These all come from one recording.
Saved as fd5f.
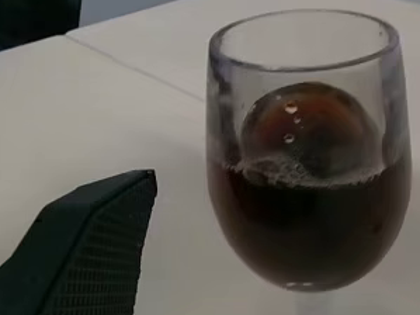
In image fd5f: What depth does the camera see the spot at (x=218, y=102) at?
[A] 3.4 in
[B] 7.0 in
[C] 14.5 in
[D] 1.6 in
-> B
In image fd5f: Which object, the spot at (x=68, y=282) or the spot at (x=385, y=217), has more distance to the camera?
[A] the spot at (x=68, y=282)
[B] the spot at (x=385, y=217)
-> B
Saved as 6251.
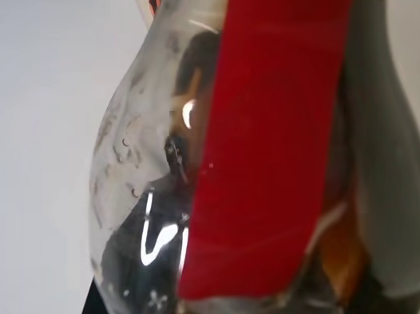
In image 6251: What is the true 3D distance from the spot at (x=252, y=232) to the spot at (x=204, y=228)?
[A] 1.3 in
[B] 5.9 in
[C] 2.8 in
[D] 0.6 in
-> D
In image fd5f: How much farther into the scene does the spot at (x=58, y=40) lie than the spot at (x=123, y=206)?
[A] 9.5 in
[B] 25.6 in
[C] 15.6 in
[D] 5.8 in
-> B
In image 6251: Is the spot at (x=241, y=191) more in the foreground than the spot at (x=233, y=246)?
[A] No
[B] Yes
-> A
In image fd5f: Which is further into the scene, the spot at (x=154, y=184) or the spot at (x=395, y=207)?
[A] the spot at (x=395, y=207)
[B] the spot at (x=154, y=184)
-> A
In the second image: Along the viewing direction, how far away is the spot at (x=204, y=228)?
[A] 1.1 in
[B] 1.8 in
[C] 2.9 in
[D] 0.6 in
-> C
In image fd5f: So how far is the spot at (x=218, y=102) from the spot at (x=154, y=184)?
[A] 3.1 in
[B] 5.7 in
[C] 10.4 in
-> A
